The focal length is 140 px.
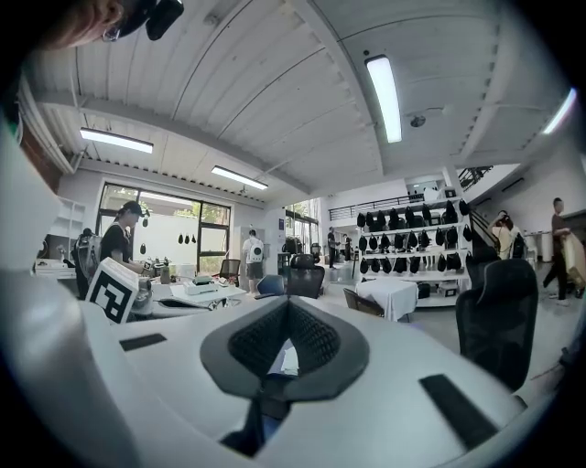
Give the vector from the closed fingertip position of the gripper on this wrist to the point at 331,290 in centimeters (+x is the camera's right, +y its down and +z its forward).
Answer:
(99.4, 141.9, 305.7)

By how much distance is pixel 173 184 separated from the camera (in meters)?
2.712

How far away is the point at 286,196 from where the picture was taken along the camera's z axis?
424.1 centimetres

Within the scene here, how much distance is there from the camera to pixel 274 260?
14.778 feet

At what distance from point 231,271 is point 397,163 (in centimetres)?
440.9

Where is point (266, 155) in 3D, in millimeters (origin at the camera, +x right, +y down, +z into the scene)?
(-459, -1389, 2372)

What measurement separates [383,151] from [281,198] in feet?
10.092

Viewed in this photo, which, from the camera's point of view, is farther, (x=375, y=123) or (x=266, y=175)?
(x=266, y=175)

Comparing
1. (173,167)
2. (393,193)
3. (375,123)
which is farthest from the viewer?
(393,193)

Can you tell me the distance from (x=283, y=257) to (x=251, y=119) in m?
4.364

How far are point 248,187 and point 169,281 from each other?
3.198 m

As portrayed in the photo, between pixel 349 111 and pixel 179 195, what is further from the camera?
pixel 179 195

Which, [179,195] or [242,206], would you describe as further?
[242,206]

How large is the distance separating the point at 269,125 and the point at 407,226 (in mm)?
2774

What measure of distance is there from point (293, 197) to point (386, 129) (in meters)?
3.061

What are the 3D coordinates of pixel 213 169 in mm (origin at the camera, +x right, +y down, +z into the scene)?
(-1302, -1021, 2033)

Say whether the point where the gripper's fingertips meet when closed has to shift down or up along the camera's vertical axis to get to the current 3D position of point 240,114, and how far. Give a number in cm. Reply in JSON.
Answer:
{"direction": "up", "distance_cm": 156.7}

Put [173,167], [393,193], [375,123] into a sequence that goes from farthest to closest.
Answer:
1. [393,193]
2. [173,167]
3. [375,123]

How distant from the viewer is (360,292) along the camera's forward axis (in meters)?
1.776

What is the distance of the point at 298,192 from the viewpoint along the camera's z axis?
3624mm

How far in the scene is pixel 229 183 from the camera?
3.347 metres

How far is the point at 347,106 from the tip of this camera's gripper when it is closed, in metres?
2.140

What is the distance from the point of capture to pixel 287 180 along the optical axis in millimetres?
3081

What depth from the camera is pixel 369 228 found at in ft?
7.836

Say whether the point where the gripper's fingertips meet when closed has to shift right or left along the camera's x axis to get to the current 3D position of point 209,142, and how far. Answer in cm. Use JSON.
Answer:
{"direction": "left", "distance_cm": 124.7}

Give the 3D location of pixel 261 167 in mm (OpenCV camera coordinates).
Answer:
(-580, -1208, 2498)

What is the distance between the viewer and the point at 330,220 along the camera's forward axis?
6458mm
